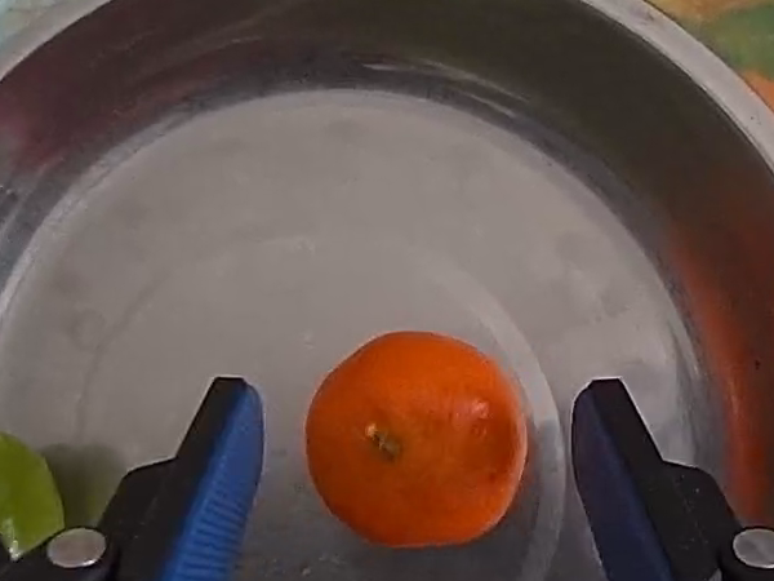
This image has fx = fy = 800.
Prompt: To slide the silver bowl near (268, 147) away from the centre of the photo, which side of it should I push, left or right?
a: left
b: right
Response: b

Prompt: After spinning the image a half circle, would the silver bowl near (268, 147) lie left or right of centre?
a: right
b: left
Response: a

